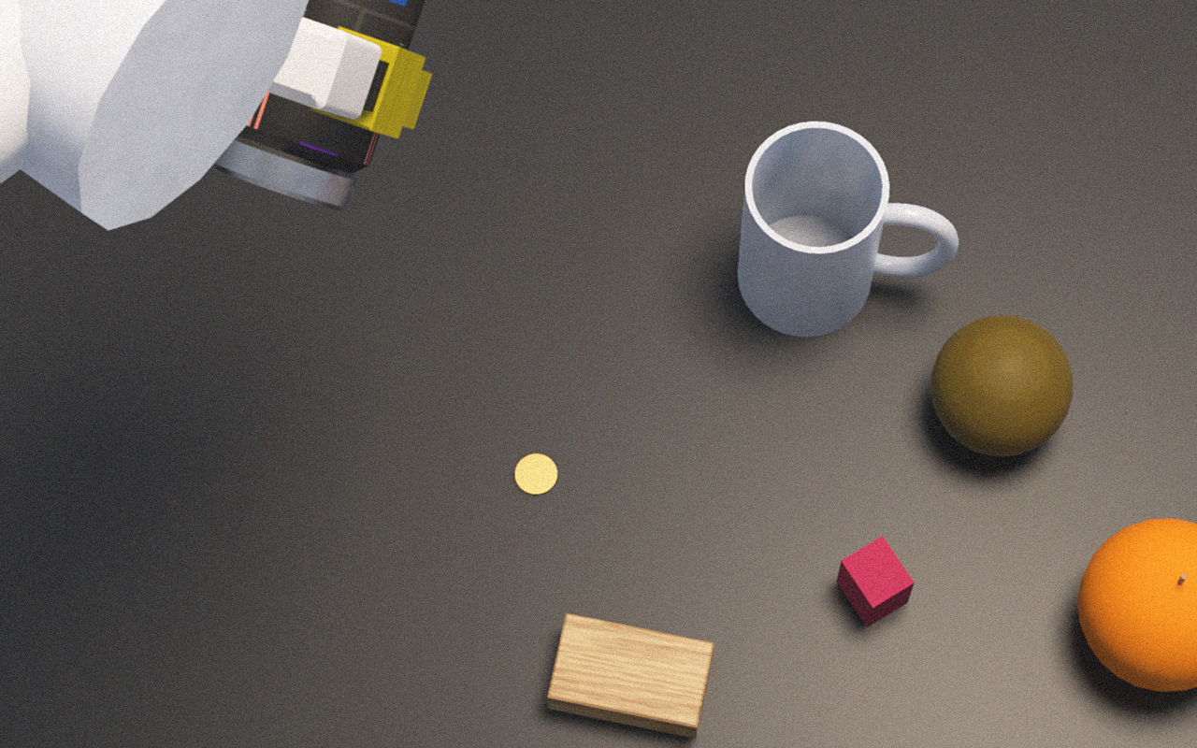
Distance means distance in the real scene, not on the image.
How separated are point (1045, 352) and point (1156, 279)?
0.357 feet

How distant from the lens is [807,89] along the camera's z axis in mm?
1429

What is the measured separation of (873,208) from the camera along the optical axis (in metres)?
1.33

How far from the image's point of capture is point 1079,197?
1407mm

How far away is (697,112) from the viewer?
4.677ft

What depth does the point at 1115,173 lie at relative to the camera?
55.55 inches

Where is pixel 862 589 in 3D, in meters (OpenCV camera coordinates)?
(0.121, 0.099, 1.303)

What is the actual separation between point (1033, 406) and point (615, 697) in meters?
0.23

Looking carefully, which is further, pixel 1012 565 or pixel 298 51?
pixel 1012 565

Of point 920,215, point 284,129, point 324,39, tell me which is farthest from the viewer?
point 920,215

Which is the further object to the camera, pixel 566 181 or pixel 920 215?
pixel 566 181

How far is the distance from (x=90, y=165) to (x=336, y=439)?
589 millimetres

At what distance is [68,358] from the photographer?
54.51 inches

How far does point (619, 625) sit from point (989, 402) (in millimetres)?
199

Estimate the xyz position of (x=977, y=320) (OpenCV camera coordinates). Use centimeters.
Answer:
(17.8, -2.5, 133.4)

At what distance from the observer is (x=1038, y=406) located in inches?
51.49

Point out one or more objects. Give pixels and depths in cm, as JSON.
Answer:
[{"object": "block", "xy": [874, 581], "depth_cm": 130.4}, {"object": "ball", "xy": [1002, 385], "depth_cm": 130.4}]

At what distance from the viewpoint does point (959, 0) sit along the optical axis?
1445 millimetres
